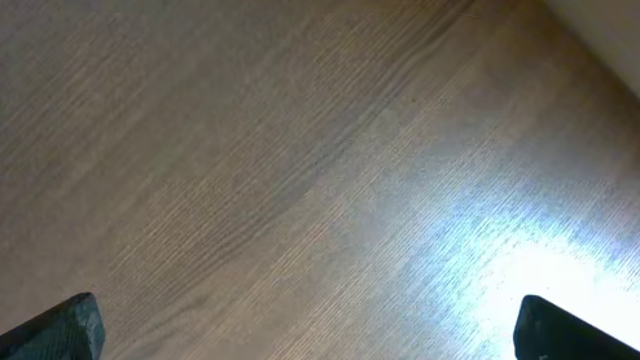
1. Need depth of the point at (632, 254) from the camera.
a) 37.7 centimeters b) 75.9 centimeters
a
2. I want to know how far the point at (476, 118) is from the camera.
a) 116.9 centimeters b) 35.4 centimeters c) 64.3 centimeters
b
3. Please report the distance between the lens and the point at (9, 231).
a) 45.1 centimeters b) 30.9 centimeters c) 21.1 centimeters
b
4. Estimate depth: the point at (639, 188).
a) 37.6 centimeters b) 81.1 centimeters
a
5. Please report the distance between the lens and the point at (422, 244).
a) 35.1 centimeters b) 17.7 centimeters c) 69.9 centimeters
a
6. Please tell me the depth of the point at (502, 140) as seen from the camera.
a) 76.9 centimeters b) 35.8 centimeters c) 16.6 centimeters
b
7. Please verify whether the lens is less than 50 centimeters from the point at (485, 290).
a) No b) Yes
b
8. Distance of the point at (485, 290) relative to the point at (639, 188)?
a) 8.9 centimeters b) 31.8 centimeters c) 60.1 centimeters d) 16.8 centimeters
d
